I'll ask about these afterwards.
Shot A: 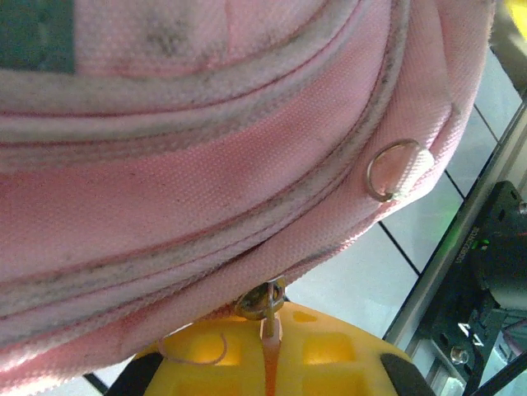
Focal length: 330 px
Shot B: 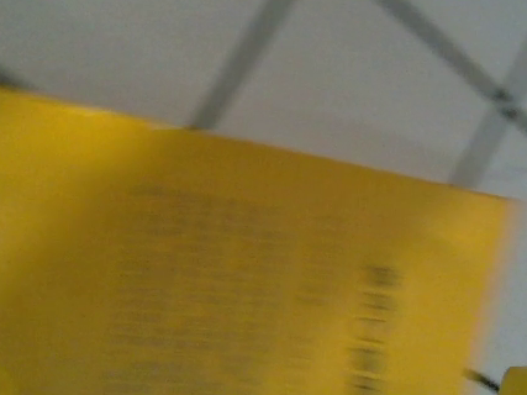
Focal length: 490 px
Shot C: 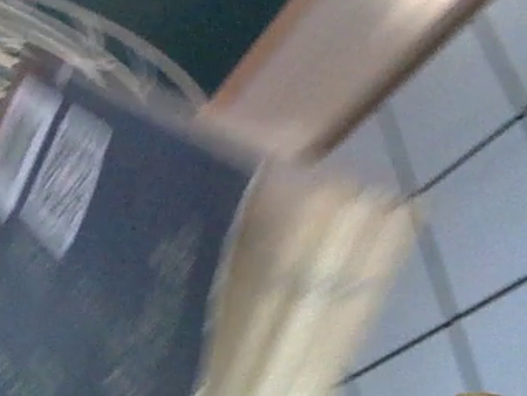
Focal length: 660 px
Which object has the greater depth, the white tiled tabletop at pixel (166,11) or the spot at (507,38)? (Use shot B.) The spot at (507,38)
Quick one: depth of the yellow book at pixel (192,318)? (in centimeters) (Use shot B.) Approx. 14.8 centimetres
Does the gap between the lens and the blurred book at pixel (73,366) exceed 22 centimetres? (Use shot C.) No
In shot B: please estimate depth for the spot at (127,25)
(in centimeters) Approx. 15.0 centimetres
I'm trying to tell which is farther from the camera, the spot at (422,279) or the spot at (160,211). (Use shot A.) The spot at (422,279)
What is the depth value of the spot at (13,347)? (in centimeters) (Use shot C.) Approx. 13.1 centimetres
